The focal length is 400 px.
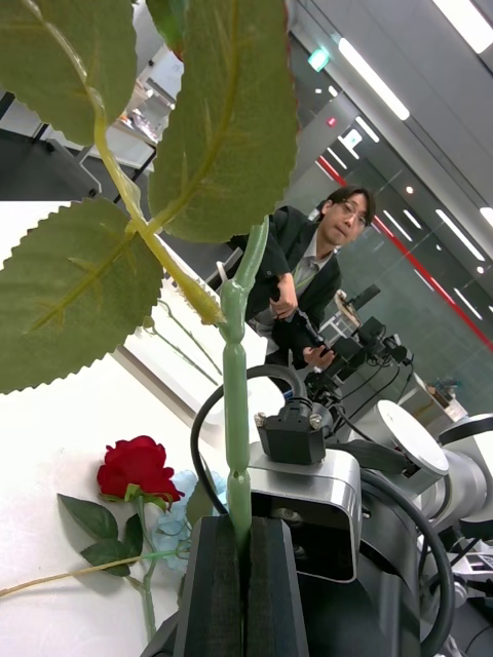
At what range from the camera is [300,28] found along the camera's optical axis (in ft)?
15.597

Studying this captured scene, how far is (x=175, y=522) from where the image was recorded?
48.2cm

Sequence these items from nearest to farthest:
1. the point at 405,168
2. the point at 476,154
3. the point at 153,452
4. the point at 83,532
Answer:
the point at 83,532, the point at 153,452, the point at 476,154, the point at 405,168

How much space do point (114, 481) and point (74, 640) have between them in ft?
0.453

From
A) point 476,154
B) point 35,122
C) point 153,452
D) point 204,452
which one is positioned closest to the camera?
point 153,452

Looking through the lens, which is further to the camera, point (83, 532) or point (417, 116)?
point (417, 116)

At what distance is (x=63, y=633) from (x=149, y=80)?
12.355ft

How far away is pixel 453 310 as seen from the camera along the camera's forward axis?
4.586 m

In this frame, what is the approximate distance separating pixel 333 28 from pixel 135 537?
5.305m

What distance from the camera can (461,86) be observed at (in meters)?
3.445

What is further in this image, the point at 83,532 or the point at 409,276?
the point at 409,276

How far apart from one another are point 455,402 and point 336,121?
3.606m

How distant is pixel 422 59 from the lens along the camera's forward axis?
3569mm

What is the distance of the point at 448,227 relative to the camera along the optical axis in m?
4.503

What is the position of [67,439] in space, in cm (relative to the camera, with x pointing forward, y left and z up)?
(45.9, 20.3, -12.8)

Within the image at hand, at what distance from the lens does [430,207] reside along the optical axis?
4.546 metres

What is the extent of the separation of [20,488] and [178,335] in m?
0.486

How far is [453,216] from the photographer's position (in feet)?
14.670

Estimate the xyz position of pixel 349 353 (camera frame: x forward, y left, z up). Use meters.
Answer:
(1.142, -0.298, -0.071)

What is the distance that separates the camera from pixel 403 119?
4434 millimetres

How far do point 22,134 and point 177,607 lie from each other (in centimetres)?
349.5

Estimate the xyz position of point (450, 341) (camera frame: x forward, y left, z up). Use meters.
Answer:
(4.633, -2.381, -0.146)

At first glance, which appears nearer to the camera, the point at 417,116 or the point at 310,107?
the point at 417,116
